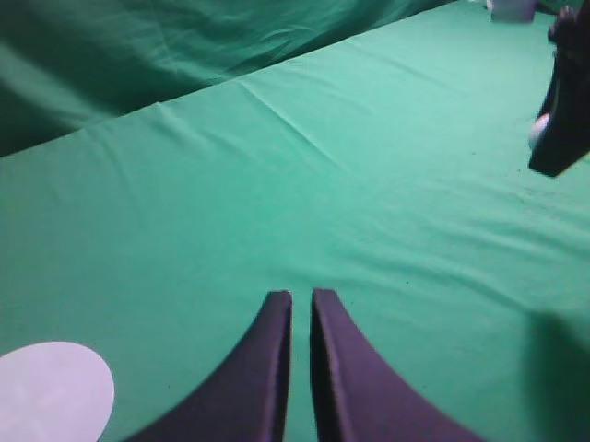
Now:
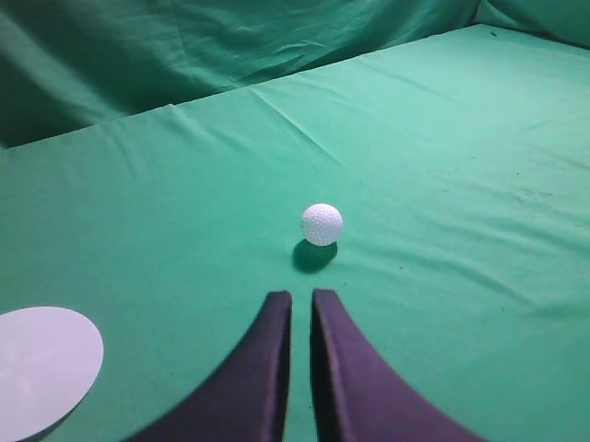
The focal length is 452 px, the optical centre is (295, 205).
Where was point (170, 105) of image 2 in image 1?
[156, 103]
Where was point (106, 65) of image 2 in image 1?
[86, 66]
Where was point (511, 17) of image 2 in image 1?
out of view
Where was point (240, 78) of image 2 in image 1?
[226, 70]
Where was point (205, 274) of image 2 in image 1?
[208, 298]
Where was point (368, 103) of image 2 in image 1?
[362, 94]
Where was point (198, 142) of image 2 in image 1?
[189, 146]
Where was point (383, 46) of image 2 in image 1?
[373, 26]
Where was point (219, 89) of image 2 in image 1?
[206, 83]
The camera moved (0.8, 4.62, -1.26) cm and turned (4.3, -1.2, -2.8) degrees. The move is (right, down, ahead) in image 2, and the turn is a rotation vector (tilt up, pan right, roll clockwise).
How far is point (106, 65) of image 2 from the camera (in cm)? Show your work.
In image 1: (86, 66)
Lens distortion: small
With the camera's turn undone = (86, 66) rotated by (-4.3, 1.2, 2.8) degrees = (108, 94)
Parallax in y = 94 − 65 = 29 px
Pixels from centre = 94 − 205 = -111 px
Depth = (focal length × move down − pixels from centre × move ahead) ÷ parallax = (452 × 4.62 − (-111) × (-1.26)) ÷ 29 = (2088.24 − 139.86) ÷ 29 = 1948.38 ÷ 29 = 67.2 cm
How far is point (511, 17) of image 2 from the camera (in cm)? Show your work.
In image 1: out of view, so can't triangulate
Estimated depth ≈ 88.2 cm
